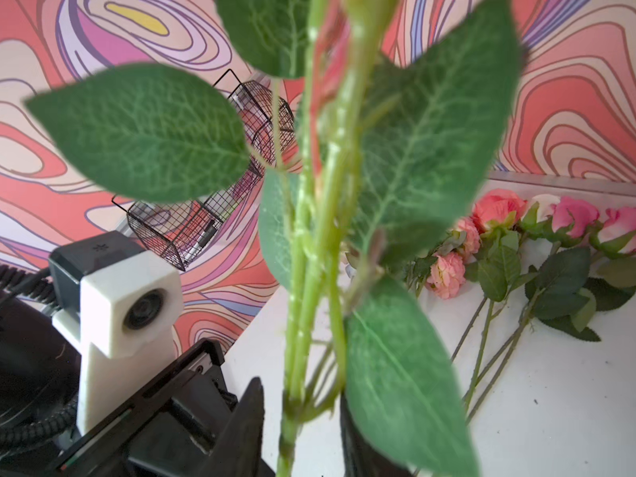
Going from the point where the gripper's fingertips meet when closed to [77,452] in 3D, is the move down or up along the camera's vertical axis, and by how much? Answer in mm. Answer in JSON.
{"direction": "down", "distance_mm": 41}

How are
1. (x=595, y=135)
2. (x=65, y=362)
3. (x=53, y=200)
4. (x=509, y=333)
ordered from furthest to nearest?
(x=53, y=200) > (x=595, y=135) > (x=509, y=333) > (x=65, y=362)

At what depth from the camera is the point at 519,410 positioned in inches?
13.25

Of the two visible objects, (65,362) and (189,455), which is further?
(65,362)

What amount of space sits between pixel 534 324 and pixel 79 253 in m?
0.485

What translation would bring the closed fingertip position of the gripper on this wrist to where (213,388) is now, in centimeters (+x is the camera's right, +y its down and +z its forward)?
(-4.9, 2.7, 4.9)

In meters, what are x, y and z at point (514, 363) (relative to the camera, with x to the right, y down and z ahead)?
(0.251, 0.150, 0.365)

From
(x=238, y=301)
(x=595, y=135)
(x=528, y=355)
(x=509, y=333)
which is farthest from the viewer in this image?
(x=238, y=301)

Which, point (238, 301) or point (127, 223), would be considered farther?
point (238, 301)

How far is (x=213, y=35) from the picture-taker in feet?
1.784

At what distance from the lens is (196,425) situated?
0.410ft

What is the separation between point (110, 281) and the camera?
0.098 metres

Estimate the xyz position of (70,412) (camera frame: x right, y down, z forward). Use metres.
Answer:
(-0.125, 0.083, 0.125)

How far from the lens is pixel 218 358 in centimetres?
17.7

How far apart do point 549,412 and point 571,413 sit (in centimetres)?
1.8

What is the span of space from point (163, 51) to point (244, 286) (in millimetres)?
544

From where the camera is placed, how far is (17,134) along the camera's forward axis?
0.424 m

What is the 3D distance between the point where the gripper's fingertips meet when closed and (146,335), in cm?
6.8

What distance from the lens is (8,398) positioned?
0.426ft

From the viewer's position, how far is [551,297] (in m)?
0.366

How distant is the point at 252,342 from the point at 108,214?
42.3 cm

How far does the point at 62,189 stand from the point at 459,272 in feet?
2.384

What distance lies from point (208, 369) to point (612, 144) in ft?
1.915

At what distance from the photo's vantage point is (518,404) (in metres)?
0.340

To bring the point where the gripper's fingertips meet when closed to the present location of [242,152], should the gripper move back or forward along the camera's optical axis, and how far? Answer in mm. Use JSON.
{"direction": "back", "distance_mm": 26}

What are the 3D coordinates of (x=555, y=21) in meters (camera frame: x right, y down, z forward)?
(0.295, -0.254, 0.360)

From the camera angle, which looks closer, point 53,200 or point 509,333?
point 509,333
